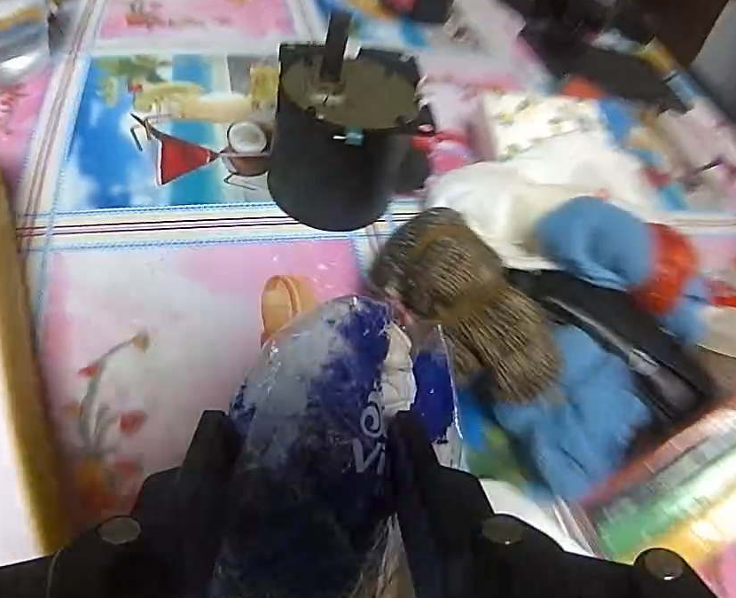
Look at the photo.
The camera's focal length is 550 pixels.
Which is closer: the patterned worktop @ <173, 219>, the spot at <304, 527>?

the spot at <304, 527>

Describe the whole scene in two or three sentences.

A black gripper reaches over a table covered with a colourful, patterned cloth, with a plastic-wrapped item between its jaws. Beyond it are a black cylindrical object and a jumble of soft-looking items in brown, blue, white and red. The picture is somewhat blurred, especially towards the edges.

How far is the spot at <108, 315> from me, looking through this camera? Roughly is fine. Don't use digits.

nineteen centimetres

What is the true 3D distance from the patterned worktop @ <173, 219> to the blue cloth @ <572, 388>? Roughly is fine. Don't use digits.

seventeen centimetres

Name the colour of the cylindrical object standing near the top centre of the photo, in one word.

Black

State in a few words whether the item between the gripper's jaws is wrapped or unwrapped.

Wrapped in clear plastic

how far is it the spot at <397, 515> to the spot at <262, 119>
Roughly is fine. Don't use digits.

twenty-two centimetres

